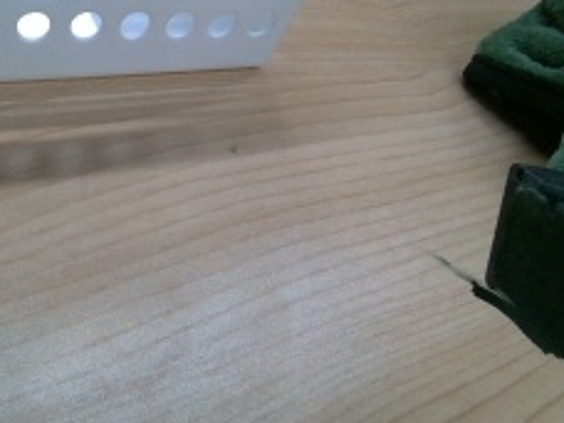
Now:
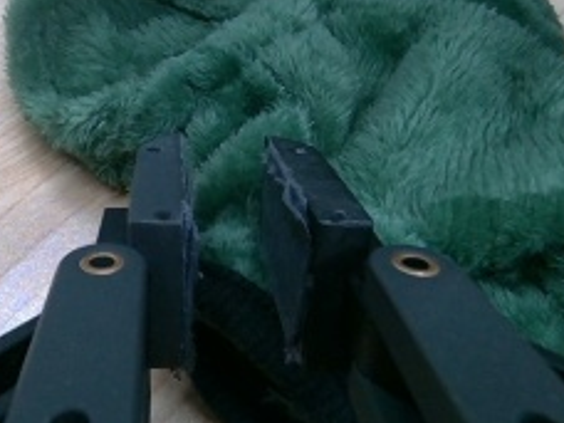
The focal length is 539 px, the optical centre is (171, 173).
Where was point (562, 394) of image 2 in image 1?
on the gripper
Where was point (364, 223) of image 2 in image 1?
on the gripper
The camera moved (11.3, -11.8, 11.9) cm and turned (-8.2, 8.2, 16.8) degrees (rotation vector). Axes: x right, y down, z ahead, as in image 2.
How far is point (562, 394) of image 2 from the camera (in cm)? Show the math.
In image 1: it moves with the camera, so can't triangulate
Estimated depth: about 4.9 cm
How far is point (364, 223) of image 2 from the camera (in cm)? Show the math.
In image 1: it moves with the camera, so can't triangulate
Estimated depth: about 7.3 cm
